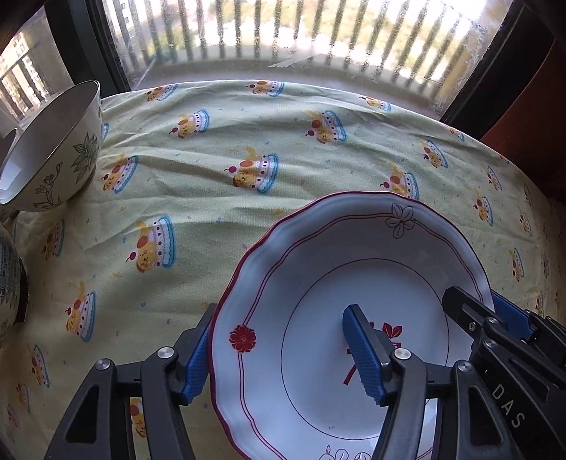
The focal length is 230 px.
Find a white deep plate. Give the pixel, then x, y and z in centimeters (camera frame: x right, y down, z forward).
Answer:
(318, 305), at (1.9, 4.0, 11.8)

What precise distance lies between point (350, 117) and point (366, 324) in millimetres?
178

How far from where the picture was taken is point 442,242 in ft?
0.394

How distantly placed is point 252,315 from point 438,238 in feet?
0.389

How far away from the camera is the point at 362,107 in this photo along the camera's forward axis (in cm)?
19.8

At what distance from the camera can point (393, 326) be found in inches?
4.69

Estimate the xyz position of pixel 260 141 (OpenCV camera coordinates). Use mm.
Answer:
(-18, -71, 172)

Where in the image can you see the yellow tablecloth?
(244, 144)

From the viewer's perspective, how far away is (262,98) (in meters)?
0.196

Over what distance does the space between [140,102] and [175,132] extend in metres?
0.086

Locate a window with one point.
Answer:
(300, 32)

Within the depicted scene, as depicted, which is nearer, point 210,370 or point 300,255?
point 210,370

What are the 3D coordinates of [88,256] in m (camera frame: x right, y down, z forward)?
(-0.144, 0.016, 0.125)

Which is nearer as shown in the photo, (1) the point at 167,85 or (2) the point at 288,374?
(2) the point at 288,374

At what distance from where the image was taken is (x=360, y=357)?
0.284 feet

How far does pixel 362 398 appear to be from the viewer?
0.103 meters

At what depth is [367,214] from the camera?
120 mm

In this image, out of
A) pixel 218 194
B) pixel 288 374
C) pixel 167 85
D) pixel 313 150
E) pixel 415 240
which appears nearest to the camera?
pixel 288 374

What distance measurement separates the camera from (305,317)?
4.50 inches

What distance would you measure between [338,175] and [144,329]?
17.0 cm
